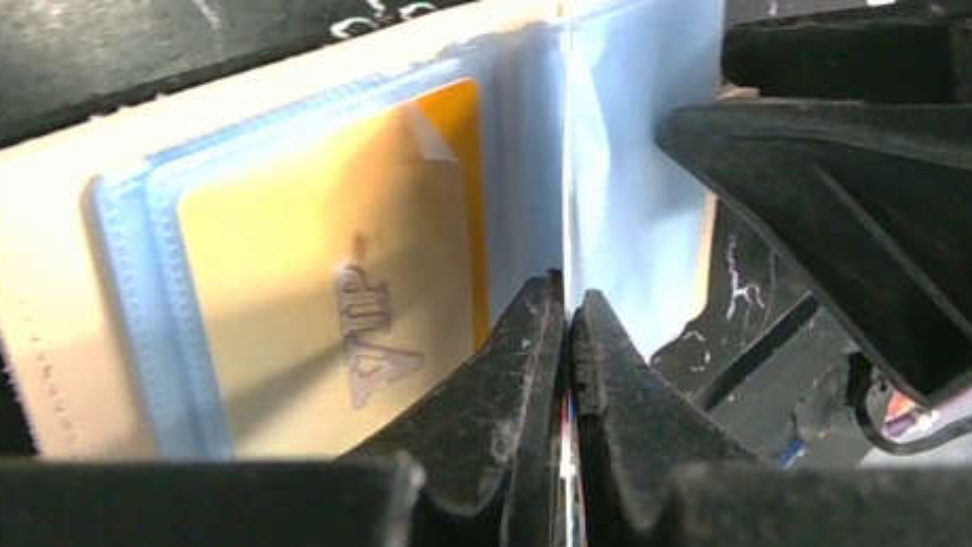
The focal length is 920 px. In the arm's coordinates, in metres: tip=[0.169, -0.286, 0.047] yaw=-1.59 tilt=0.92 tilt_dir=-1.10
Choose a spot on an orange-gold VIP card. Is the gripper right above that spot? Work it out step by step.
Orange-gold VIP card: at (332, 248)
Going straight down, the gripper lands at: (446, 245)
Offset right in the image ≈ -0.023 m
Offset up in the image ≈ 0.011 m
Image right, in the arm's axes = (cos(yaw), sin(yaw)) = (cos(-1.59), sin(-1.59)) = (-0.019, -1.000)
Image up, in the arm's axes = (-sin(yaw), cos(yaw)) = (1.000, -0.019)
Move = offset right × image right + offset up × image up = -0.023 × (-0.019, -1.000) + 0.011 × (1.000, -0.019) = (0.011, 0.023) m
New position = tip + move = (0.169, -0.286) + (0.011, 0.023) = (0.180, -0.263) m
Length of the move = √(0.011² + 0.023²) = 0.025 m
Lined up (within 0.02 m)? 0.025 ≥ 0.02, so no
